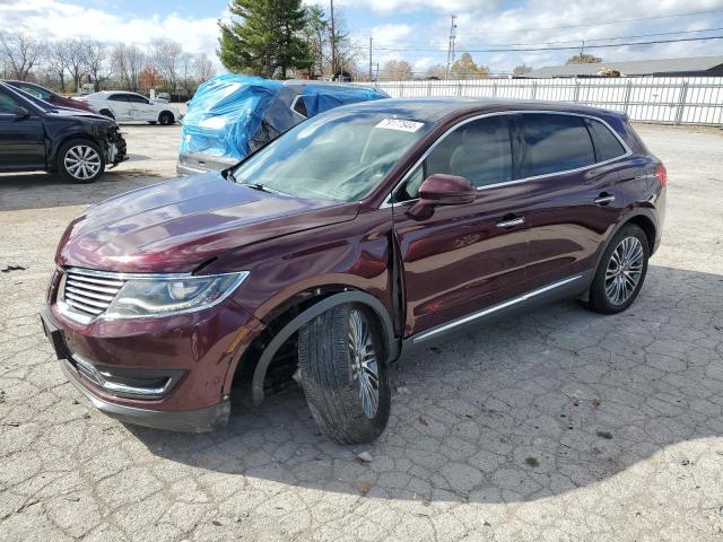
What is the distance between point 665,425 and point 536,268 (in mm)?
1240

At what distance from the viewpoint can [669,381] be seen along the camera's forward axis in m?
3.65

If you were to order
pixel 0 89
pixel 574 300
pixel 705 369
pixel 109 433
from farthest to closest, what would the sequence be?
1. pixel 0 89
2. pixel 574 300
3. pixel 705 369
4. pixel 109 433

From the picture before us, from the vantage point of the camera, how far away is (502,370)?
374cm

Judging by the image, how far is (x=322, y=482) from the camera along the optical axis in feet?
8.68

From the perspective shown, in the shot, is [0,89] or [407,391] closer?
[407,391]

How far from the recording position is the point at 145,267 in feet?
8.09

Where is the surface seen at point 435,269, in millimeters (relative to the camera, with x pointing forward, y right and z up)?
(3209, 422, 10)

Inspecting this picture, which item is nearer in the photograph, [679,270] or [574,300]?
[574,300]

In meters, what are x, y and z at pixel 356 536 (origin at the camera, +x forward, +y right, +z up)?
(2.32, -0.02, -1.10)

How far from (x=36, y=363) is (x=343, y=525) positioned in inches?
94.5

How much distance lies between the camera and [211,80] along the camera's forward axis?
9297 mm

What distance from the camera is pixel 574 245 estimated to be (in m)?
4.11

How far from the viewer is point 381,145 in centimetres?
343

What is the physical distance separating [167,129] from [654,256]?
860 inches

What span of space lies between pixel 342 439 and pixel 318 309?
2.26 ft

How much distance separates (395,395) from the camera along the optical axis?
11.2ft

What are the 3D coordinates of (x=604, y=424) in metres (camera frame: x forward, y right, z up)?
(3.16, 1.37, -0.86)

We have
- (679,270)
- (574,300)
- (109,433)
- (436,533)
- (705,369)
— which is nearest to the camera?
(436,533)

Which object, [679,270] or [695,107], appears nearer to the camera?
[679,270]

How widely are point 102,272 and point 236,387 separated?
32.7 inches

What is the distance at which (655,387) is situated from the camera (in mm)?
3561

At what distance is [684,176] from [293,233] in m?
12.1
